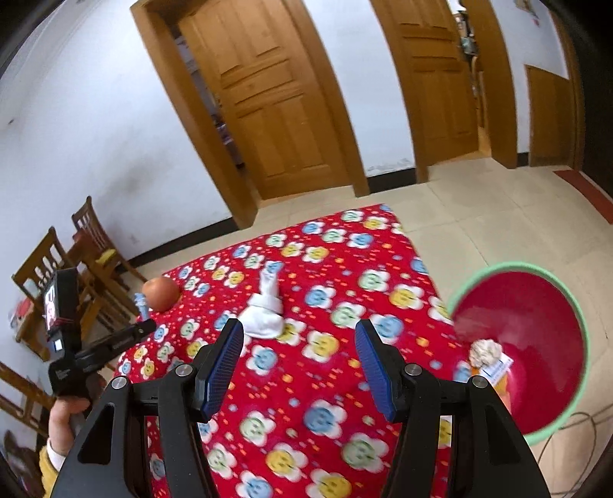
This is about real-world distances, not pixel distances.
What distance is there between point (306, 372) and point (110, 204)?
222.6 cm

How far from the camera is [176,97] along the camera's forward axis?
104.6 centimetres

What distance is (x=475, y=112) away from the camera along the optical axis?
129.6 cm

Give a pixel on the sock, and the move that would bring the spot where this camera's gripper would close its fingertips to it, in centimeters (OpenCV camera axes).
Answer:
(264,312), offset (-4.5, 2.4, 14.7)

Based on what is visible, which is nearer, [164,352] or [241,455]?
[241,455]

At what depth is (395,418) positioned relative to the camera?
6.1 centimetres

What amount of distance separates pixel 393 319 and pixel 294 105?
5.148 feet

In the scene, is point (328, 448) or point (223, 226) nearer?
point (328, 448)

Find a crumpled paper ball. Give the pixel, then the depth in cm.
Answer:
[485,351], 31.8 cm

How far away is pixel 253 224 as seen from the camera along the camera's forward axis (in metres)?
1.770

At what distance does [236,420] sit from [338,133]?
5.216 ft

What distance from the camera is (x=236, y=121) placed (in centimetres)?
151.0

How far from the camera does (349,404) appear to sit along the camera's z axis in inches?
7.57

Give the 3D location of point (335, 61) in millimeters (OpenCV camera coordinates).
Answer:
(186, -1101, 939)

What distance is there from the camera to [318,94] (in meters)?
1.235

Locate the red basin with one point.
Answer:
[536,345]

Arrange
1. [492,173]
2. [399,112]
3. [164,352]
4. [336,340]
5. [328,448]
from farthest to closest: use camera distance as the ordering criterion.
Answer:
[492,173], [399,112], [164,352], [336,340], [328,448]

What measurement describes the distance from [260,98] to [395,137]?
3.109ft

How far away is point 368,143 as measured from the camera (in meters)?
1.280

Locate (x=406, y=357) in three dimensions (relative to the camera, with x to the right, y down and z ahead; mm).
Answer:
(105, 95, 205)
